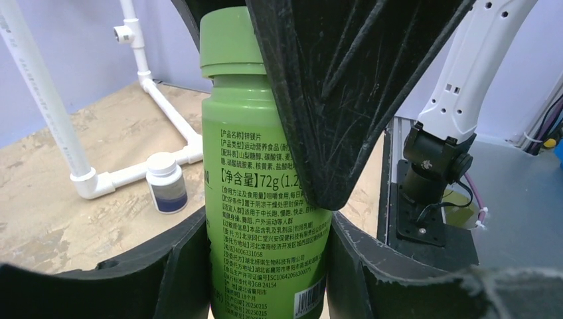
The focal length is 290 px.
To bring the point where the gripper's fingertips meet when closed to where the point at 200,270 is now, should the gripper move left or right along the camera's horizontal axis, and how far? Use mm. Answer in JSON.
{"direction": "left", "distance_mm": 25}

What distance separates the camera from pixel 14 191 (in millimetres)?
458

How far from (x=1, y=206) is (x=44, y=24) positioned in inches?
15.00

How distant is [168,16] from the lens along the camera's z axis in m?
0.764

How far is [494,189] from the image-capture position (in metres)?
0.527

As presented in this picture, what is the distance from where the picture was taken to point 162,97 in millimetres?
687

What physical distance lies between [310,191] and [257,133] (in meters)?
0.024

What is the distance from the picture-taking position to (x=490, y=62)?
0.323 m

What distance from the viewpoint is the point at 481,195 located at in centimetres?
50.8

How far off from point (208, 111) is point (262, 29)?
1.25 inches

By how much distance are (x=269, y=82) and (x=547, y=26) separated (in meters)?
0.704

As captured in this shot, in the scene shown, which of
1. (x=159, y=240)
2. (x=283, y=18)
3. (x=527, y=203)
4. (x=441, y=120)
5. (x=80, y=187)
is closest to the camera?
(x=283, y=18)

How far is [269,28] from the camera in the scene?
0.226 ft

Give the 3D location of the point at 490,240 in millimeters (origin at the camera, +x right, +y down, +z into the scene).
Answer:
(312, 122, 431)

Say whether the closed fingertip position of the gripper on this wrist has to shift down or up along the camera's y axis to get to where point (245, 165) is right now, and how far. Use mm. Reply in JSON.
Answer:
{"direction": "up", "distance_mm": 23}

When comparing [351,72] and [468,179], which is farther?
[468,179]

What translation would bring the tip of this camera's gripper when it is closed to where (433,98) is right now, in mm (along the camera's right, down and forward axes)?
(206, -109, 235)

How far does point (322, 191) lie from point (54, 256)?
439mm

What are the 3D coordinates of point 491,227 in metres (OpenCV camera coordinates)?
(0.329, 0.106, 0.452)

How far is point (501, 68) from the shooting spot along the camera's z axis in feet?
1.944

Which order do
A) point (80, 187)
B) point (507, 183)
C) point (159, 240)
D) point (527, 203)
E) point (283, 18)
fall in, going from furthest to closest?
point (507, 183) → point (527, 203) → point (80, 187) → point (159, 240) → point (283, 18)

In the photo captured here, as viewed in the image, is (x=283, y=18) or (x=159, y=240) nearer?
(x=283, y=18)

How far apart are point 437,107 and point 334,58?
0.357 m

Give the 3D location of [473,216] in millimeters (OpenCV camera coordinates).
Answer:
(307, 92, 464)

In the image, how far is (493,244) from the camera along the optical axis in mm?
426

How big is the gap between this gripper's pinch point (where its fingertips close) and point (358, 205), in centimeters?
36.3

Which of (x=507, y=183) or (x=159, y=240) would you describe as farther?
(x=507, y=183)
